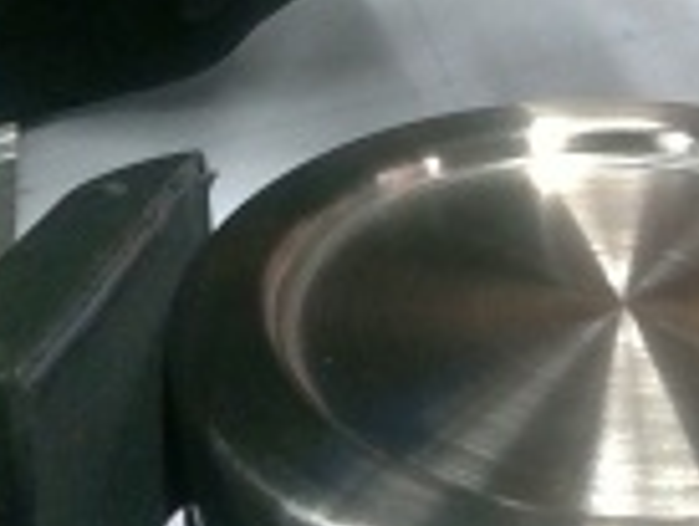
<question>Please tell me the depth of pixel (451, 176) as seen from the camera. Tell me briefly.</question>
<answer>Judging by eye, pixel (451, 176) is 9.7 cm from the camera.</answer>
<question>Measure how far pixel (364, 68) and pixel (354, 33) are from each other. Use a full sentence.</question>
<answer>A straight line from pixel (364, 68) to pixel (354, 33) would be 1.5 cm long.</answer>
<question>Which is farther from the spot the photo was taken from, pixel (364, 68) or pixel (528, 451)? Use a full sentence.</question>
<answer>When pixel (364, 68) and pixel (528, 451) are compared by camera distance, the farther is pixel (364, 68).</answer>
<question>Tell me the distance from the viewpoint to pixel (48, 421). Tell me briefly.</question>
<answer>The range from the camera to pixel (48, 421) is 6.9 cm.</answer>
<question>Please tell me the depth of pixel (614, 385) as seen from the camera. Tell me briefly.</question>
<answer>Pixel (614, 385) has a depth from the camera of 7.8 cm.</answer>
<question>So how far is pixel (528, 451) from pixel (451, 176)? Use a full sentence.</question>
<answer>The vector from pixel (528, 451) to pixel (451, 176) has a length of 3.0 cm.</answer>
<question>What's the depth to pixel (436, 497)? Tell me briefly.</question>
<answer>Looking through the camera, pixel (436, 497) is about 6.8 cm away.</answer>
